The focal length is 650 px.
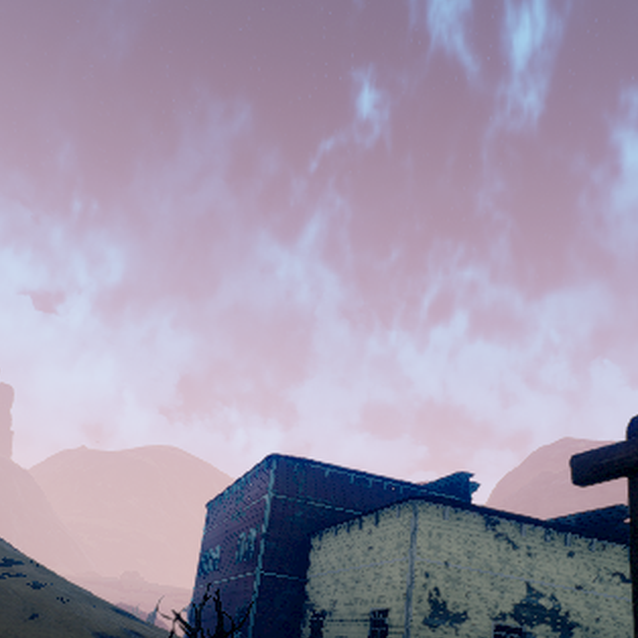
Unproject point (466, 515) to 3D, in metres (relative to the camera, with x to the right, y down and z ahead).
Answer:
(5.31, 7.20, 22.98)

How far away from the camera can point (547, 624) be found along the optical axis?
878 inches

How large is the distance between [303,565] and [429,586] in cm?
1159

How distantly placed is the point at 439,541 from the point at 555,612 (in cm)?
526

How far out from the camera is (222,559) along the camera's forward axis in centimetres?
3789

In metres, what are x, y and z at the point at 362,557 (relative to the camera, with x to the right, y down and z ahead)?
(1.75, 9.66, 24.93)

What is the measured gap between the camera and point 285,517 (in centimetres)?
3214

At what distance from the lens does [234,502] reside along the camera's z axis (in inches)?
1531

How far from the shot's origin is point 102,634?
14.6 meters

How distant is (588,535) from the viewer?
79.7ft

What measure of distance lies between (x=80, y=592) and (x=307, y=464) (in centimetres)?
1685

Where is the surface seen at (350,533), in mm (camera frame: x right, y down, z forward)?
(1334, 9246, 26681)

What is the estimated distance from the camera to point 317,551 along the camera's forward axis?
29.5 meters

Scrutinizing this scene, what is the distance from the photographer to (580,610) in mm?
23047

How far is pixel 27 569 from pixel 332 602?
43.7ft

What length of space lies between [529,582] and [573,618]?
2.22 metres

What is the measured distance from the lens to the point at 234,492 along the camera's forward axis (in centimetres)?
3963
